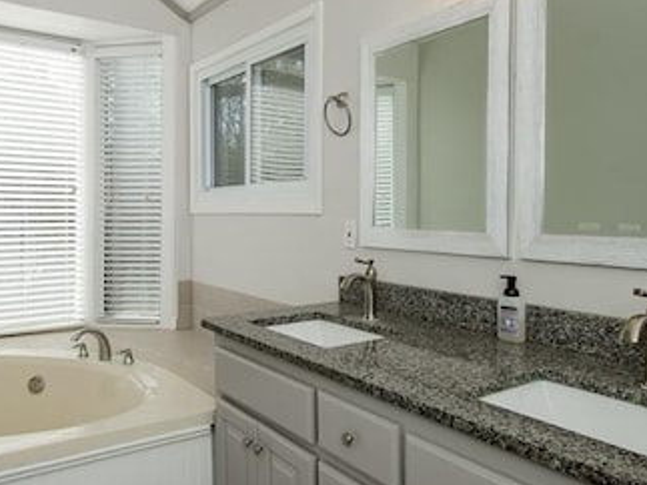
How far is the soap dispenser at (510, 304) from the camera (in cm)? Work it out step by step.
Edges: (511, 274), (510, 342)
Physical size: about 18.5 cm
Apparent size = sqrt((511 - 510)^2 + (342 - 274)^2) = 68 px
Focal length: about 540 px
Distance from the camera = focal length * physical size / apparent size = 540 * 18.5 / 68 = 146.9 cm
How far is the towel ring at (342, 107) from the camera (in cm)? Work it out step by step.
Edges: (340, 91), (340, 137)
Physical size: about 18.4 cm
Apparent size = 137 - 91 = 46 px
Distance from the camera = focal length * physical size / apparent size = 540 * 18.4 / 46 = 216.0 cm
